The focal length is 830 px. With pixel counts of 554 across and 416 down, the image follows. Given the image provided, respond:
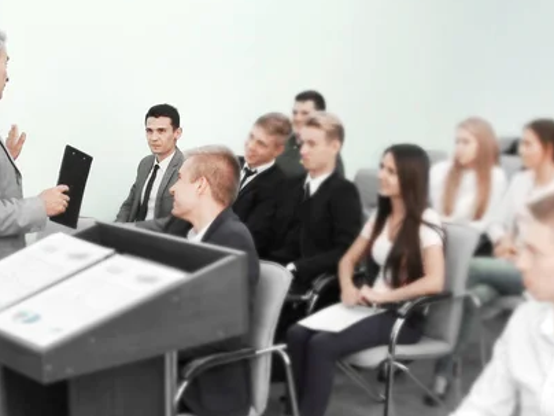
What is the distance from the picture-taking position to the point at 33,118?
3437 mm

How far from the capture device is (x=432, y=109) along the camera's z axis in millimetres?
1881

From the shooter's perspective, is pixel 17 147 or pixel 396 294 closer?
pixel 396 294

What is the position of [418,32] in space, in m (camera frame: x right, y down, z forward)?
(0.32, -0.39, 1.90)

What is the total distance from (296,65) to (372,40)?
1.10ft

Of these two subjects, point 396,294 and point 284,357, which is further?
point 284,357

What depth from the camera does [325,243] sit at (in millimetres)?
2303

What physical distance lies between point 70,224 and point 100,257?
1.07 meters

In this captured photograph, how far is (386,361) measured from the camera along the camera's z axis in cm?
209

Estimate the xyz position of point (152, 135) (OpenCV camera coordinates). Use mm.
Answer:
(-450, -264, 3008)

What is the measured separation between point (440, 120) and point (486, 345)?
497 millimetres

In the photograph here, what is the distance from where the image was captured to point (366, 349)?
2222 mm

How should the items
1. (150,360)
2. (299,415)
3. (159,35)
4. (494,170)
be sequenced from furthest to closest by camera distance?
(159,35) → (299,415) → (150,360) → (494,170)

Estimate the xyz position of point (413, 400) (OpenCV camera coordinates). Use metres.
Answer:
(0.34, 0.47, 2.06)

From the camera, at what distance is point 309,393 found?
2457 millimetres

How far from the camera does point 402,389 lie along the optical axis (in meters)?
2.08

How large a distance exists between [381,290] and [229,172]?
31.3 inches

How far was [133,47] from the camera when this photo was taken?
2.98 m

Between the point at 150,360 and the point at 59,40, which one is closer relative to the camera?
the point at 150,360

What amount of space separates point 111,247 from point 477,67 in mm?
1062

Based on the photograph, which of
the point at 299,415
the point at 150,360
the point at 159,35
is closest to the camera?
the point at 150,360

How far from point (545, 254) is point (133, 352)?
0.85m

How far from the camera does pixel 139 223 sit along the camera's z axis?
3010mm
